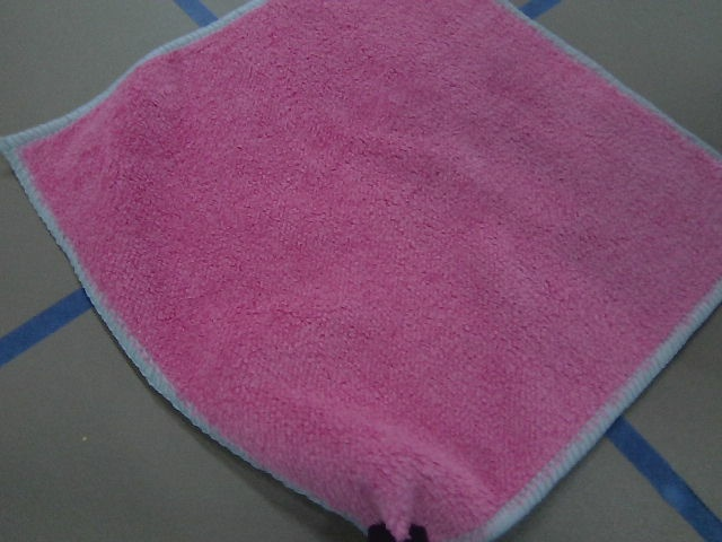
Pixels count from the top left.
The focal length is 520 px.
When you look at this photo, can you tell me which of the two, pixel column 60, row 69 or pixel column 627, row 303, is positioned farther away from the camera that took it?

The farther one is pixel column 60, row 69.

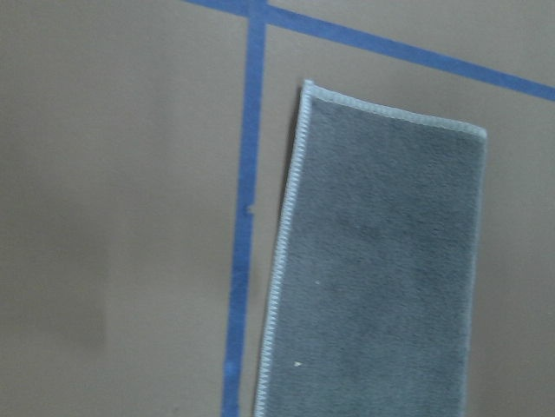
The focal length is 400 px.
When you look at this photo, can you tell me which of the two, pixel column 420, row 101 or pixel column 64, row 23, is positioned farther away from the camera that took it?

The farther one is pixel column 420, row 101.

